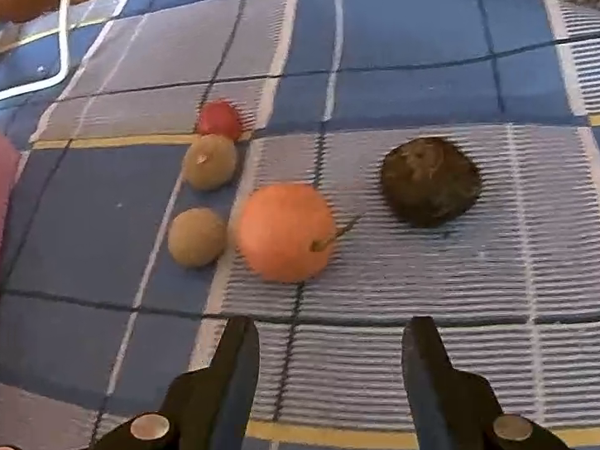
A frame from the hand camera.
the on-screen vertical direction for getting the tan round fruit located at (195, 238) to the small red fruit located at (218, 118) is up
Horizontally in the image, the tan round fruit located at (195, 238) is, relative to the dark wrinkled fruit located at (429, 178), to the left.
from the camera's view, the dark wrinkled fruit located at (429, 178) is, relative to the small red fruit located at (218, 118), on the right.
